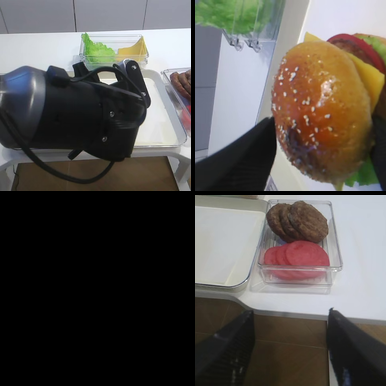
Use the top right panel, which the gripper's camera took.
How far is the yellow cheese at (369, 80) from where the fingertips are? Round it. About 4 centimetres.
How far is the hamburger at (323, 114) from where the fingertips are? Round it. About 4 centimetres.
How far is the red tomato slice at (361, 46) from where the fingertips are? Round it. About 6 centimetres.
